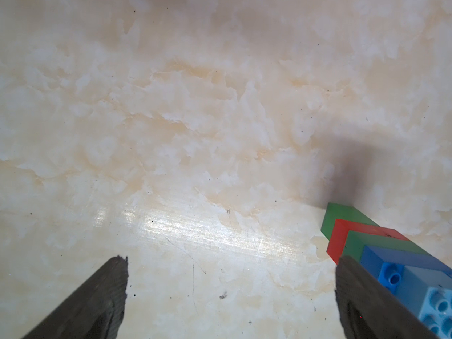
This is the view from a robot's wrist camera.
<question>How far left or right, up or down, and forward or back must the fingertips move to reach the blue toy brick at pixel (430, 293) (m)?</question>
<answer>Right by 0.123 meters / down by 0.058 meters / forward by 0.029 meters</answer>
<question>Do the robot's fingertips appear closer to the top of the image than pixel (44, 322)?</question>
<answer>Yes</answer>
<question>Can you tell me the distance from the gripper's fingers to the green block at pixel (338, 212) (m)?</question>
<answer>0.191 meters</answer>
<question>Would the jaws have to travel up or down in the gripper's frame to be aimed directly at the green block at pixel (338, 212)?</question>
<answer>Down</answer>
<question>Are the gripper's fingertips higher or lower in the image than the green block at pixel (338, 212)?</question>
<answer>Lower</answer>
